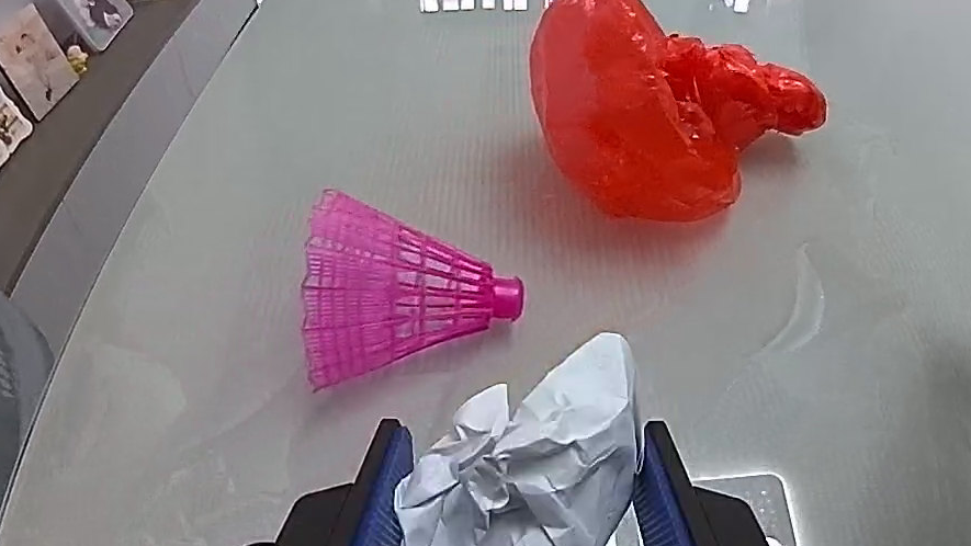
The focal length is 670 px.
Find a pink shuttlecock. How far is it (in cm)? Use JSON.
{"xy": [394, 292], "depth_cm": 19.5}
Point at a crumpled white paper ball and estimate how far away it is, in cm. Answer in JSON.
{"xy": [530, 508], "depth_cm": 10.1}
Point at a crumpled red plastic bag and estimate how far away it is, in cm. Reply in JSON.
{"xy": [650, 113], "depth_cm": 21.7}
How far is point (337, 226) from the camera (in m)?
0.197
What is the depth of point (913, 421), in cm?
20.0
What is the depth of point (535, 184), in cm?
28.3
